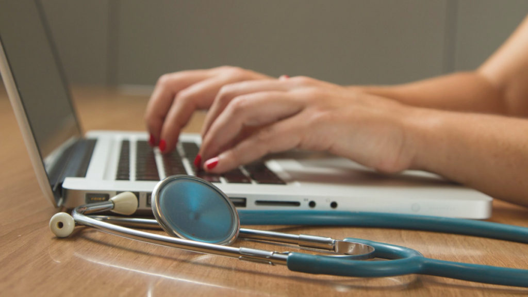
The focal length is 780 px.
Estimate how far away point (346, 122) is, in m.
0.480
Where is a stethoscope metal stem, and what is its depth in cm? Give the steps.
Position in the image: (263, 236)
Opposite edges: (92, 215), (373, 249)
Apparent span = sqrt((373 - 92)**2 + (249 - 215)**2) = 283 px
Actual span ~ 13.0 cm
Distance from the camera = focal length * actual span / apparent span = 780 * 13.0 / 283 = 35.8 cm
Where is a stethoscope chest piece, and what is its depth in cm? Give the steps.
Position in the image: (194, 210)
Opposite edges: (154, 190), (237, 231)
Apparent span = sqrt((237 - 154)**2 + (231 - 190)**2) = 93 px
Actual span ~ 4.3 cm
Distance from the camera = focal length * actual span / apparent span = 780 * 4.3 / 93 = 36.1 cm
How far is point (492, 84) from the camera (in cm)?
72.1
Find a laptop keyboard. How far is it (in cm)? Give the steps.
Position in the image: (179, 167)
Opposite edges: (120, 158), (285, 183)
Apparent span = sqrt((285 - 120)**2 + (183 - 158)**2) = 167 px
Actual span ~ 10.4 cm
Distance from the camera = focal length * actual span / apparent span = 780 * 10.4 / 167 = 48.6 cm
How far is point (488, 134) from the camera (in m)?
0.477
